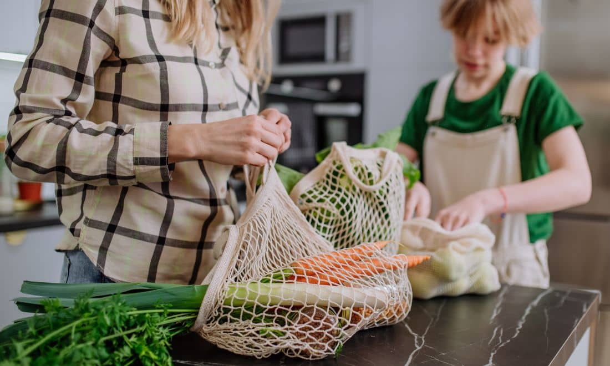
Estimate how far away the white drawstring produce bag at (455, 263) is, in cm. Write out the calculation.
Edges: (398, 250), (492, 250)
Physical size ≈ 16.8 cm
Size in the image = 492 − 398 = 94 px
Focal length ≈ 550 px
Depth = focal length × physical size / size in the image = 550 × 16.8 / 94 = 98.3 cm
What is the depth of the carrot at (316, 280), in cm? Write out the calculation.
Edges: (286, 279), (339, 281)
Physical size ≈ 6.8 cm
Size in the image = √((339 − 286)² + (281 − 279)²) = 53 px
Depth = focal length × physical size / size in the image = 550 × 6.8 / 53 = 70.6 cm
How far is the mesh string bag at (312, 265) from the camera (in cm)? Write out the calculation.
Edges: (199, 306), (411, 306)
Physical size ≈ 27.0 cm
Size in the image = 411 − 199 = 212 px
Depth = focal length × physical size / size in the image = 550 × 27.0 / 212 = 70.0 cm
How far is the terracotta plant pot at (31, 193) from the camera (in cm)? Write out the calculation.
Edges: (18, 192), (41, 192)
Physical size ≈ 7.6 cm
Size in the image = 41 − 18 = 23 px
Depth = focal length × physical size / size in the image = 550 × 7.6 / 23 = 181.7 cm
